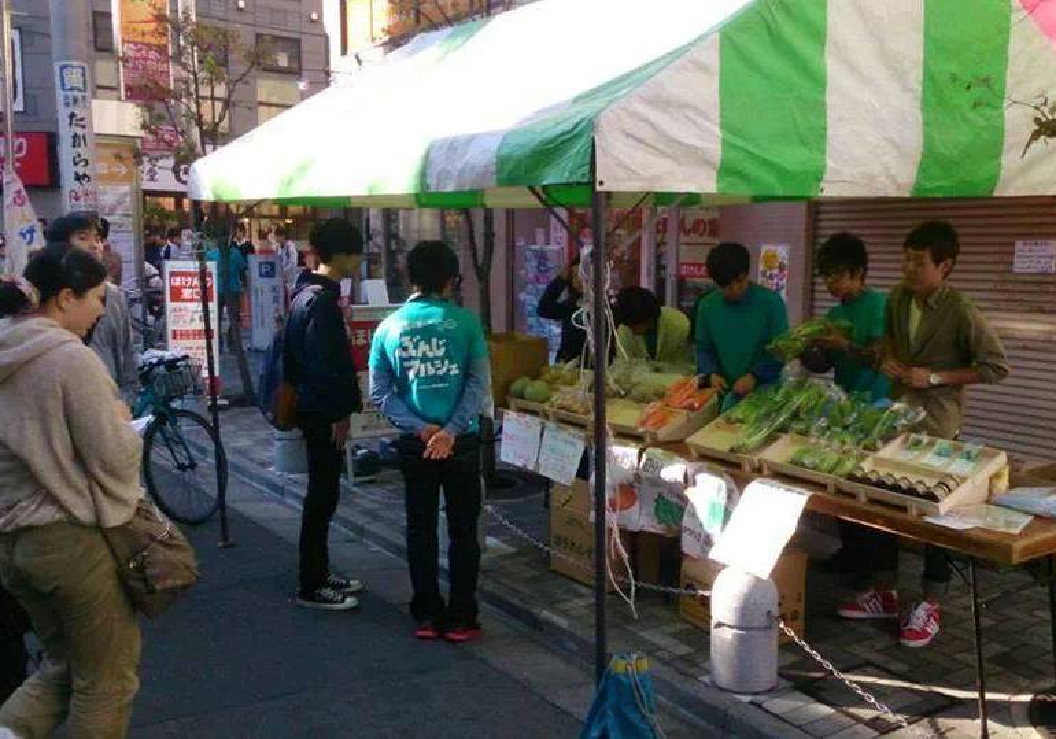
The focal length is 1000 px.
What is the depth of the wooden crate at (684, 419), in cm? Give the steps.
Endpoints: (640, 428), (718, 414)
Actual span: about 38.7 cm
Apparent span = sqrt((718 - 640)^2 + (428 - 414)^2) = 79 px
Distance = focal length * actual span / apparent span = 1000 * 38.7 / 79 = 489.9 cm
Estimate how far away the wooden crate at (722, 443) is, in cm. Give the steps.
Endpoints: (713, 419), (751, 472)
Actual span: about 30.0 cm
Apparent span = sqrt((751 - 713)^2 + (472 - 419)^2) = 65 px
Distance = focal length * actual span / apparent span = 1000 * 30.0 / 65 = 461.5 cm
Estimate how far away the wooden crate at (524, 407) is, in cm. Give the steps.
Endpoints: (508, 402), (547, 412)
Actual span: about 23.2 cm
Apparent span = sqrt((547 - 508)^2 + (412 - 402)^2) = 40 px
Distance = focal length * actual span / apparent span = 1000 * 23.2 / 40 = 580.0 cm
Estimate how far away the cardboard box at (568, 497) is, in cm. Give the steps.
Endpoints: (548, 499), (592, 500)
Actual span: about 25.0 cm
Apparent span = sqrt((592 - 548)^2 + (500 - 499)^2) = 44 px
Distance = focal length * actual span / apparent span = 1000 * 25.0 / 44 = 568.2 cm
